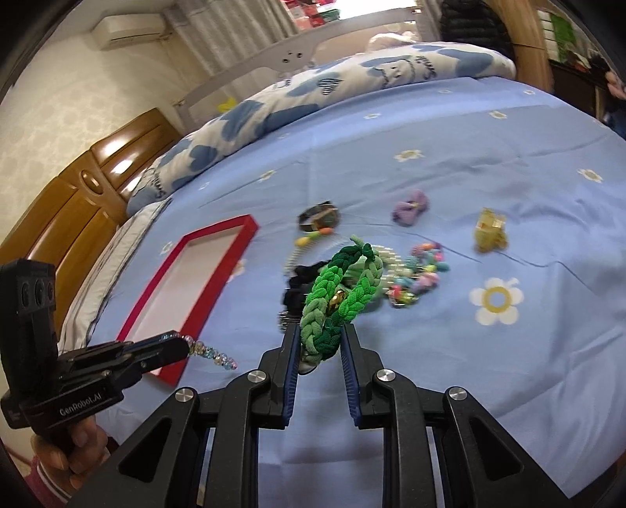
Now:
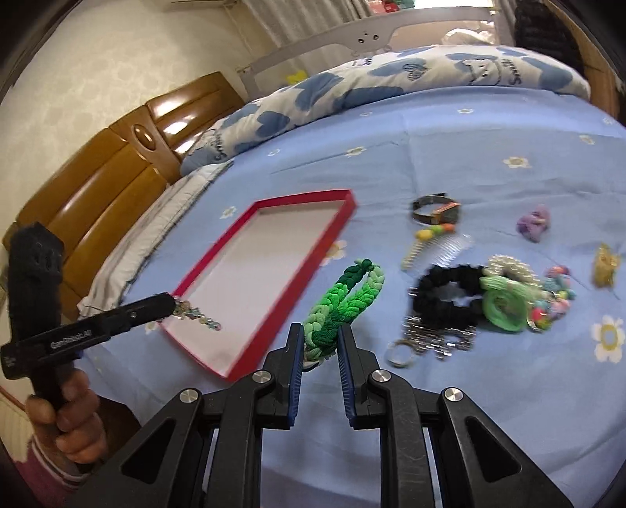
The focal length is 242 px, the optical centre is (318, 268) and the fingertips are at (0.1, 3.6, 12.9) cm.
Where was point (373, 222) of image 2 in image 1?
[269, 238]
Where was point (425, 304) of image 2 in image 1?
[289, 299]
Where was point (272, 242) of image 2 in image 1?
[196, 269]
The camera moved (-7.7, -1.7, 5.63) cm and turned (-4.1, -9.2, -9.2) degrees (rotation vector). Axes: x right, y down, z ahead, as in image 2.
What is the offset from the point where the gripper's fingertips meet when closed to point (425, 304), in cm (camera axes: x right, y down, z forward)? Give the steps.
Same point in image 1: (289, 299)
Lens distortion: too large to triangulate
Depth by eye ≈ 17.3 cm
Right of the camera ≈ 8.4 cm
Down from the camera ≈ 2.8 cm
From the fingertips = (right, down, depth) - fingertips = (8.4, 2.8, 17.3) - (0.1, 3.6, 12.9) = (8.3, -0.8, 4.4) cm
Between the fingers? no
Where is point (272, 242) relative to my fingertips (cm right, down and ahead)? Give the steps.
Same point in image 1: (196, 269)
Lens distortion: too large to triangulate
Depth by eye ≈ 36.0 cm
Right of the camera = (x - centre x) * depth / focal length = (272 - 318) * 36.0 / 242 = -6.8 cm
Down from the camera = (y - centre y) * depth / focal length = (242 - 268) * 36.0 / 242 = -3.9 cm
From the fingertips = (right, down, depth) - fingertips = (-6.8, -3.9, 36.0) - (0.1, 3.6, 12.9) = (-6.9, -7.5, 23.1) cm
Between the fingers? no
